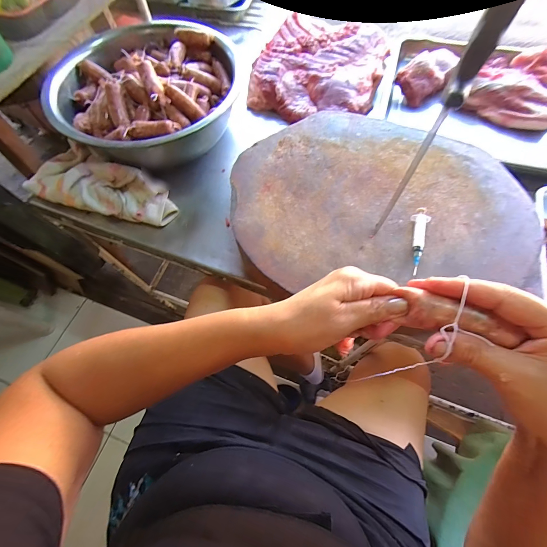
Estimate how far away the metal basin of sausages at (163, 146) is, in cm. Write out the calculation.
Edges: (40, 89), (240, 89)
True size ≈ 41.9 cm
Size in pixels = 240 − 40 = 200 px
Focal length ≈ 280 px
Distance = focal length × true size ÷ size in pixels = 280 × 41.9 ÷ 200 = 58.7 cm
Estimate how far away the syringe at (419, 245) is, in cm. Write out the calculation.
Edges: (427, 213), (412, 276)
True size ≈ 9.3 cm
Size in pixels = √((427 − 412)² + (276 − 213)²) = 65 px
Distance = focal length × true size ÷ size in pixels = 280 × 9.3 ÷ 65 = 40.1 cm
